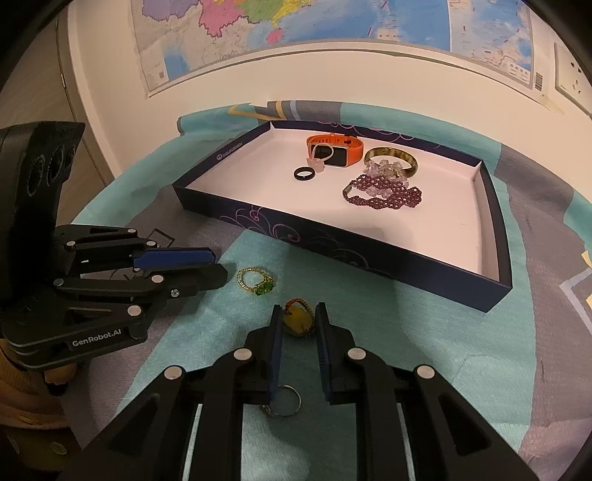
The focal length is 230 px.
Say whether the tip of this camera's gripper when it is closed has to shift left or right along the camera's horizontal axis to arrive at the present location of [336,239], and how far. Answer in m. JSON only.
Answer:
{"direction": "right", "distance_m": 0.023}

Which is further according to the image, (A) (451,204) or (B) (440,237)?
(A) (451,204)

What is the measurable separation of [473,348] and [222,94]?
1.863ft

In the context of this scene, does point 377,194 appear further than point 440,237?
Yes

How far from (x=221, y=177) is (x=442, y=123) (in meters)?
0.317

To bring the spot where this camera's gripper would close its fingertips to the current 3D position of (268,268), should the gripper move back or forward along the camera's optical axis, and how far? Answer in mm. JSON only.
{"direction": "forward", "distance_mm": 31}

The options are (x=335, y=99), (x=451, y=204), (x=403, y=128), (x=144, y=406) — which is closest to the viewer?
(x=144, y=406)

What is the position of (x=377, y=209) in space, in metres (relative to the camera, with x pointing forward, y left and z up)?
(0.184, -0.069, 0.040)

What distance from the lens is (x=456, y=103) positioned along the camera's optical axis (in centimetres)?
20.7

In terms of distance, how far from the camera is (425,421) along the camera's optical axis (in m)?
0.047

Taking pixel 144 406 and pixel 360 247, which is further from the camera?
pixel 360 247

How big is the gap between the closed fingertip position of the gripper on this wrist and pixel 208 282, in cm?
6.4

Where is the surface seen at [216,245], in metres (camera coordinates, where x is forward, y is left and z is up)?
(0.182, 0.068, 0.009)

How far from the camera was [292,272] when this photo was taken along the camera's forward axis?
15.5cm

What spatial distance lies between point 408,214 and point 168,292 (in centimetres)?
18.9

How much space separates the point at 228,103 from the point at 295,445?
0.550m

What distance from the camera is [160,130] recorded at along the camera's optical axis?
22.30 inches

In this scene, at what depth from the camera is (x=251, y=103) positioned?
0.366 m

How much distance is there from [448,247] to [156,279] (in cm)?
20.2

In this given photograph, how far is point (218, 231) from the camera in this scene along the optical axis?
192mm

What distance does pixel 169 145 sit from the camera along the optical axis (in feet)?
1.366

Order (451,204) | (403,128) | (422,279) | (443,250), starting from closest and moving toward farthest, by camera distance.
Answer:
(422,279) → (443,250) → (451,204) → (403,128)

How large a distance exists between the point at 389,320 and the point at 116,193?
447mm

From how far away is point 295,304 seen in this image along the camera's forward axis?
0.131 meters

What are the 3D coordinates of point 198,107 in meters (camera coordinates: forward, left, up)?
(0.437, 0.249, 0.371)

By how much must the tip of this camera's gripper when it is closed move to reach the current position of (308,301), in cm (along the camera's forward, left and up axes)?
(1.0, -0.5, 0.8)

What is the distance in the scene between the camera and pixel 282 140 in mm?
301
